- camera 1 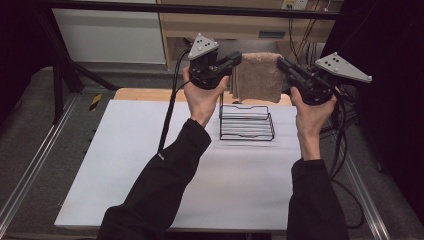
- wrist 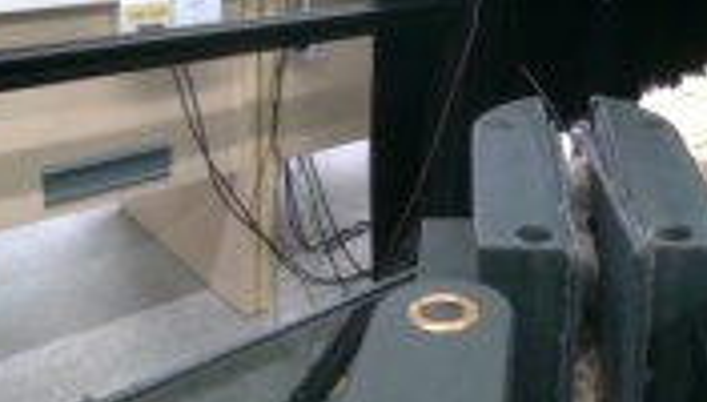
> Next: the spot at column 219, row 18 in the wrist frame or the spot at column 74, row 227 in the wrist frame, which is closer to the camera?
The spot at column 219, row 18 in the wrist frame
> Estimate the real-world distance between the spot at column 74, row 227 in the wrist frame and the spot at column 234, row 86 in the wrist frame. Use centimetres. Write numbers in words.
Seventy-three centimetres
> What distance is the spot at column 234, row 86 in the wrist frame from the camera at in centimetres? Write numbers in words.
One hundred fifty-nine centimetres
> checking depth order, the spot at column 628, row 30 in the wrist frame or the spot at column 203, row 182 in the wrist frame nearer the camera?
The spot at column 628, row 30 in the wrist frame
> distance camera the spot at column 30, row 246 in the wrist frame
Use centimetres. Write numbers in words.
Two hundred three centimetres
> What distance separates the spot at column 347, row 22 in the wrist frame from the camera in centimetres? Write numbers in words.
One hundred twenty-four centimetres
